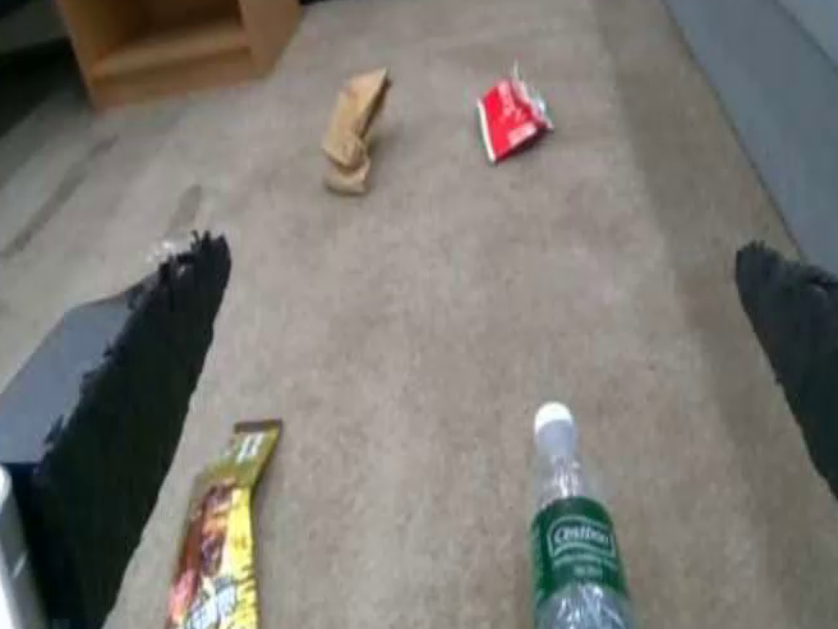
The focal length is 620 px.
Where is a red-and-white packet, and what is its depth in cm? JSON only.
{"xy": [515, 118], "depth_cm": 91.7}
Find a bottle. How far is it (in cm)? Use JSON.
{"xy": [583, 614], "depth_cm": 36.8}
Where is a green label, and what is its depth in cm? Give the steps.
Pixel: (574, 550)
Edges: (532, 555), (615, 544)
Size in the image = sqrt((615 - 532)^2 + (555 - 544)^2) = 84 px
Actual size: about 5.4 cm
Distance = focal length * actual size / size in the image = 620 * 5.4 / 84 = 39.9 cm
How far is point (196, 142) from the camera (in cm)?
115.8
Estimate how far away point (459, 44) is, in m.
1.246
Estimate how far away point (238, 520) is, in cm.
51.6
